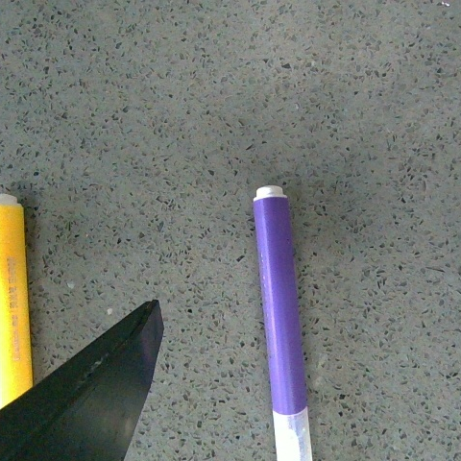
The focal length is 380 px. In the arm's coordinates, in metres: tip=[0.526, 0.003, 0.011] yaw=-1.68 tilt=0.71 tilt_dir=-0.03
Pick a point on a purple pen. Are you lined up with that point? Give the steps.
Purple pen: at (280, 311)
Going straight down, the gripper lands at: (305, 312)
Error right in the image ≈ -0.011 m
Error up in the image ≈ 0.001 m
Image right, in the arm's axes = (cos(yaw), sin(yaw)) = (cos(-1.68), sin(-1.68)) = (-0.109, -0.994)
Image up, in the arm's axes = (-sin(yaw), cos(yaw)) = (0.994, -0.109)
Move = error right × image right + error up × image up = -0.011 × (-0.109, -0.994) + 0.001 × (0.994, -0.109) = (0.002, 0.011) m
New position = tip + move = (0.526, 0.003) + (0.002, 0.011) = (0.528, 0.014) m
Distance to move = √(0.002² + 0.011²) = 0.011 m
Lined up (within 0.02 m)? 0.011 < 0.02, so yes
